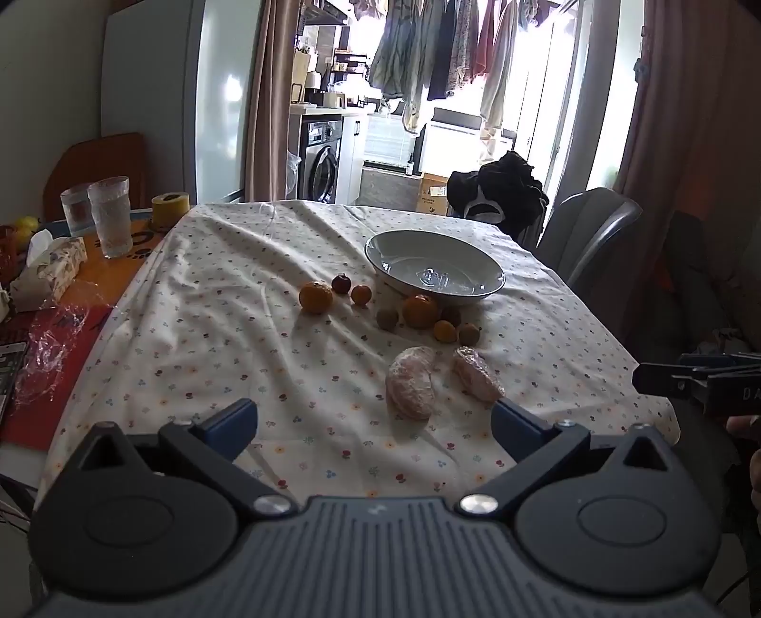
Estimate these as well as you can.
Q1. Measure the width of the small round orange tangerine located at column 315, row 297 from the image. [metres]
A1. Looks like 0.039 metres.

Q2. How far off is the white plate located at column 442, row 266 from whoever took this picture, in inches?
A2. Maybe 21.6 inches.

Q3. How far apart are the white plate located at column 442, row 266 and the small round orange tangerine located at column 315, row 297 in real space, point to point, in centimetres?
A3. That's roughly 23.7 centimetres.

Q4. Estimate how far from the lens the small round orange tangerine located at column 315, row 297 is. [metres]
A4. I'd estimate 0.401 metres.

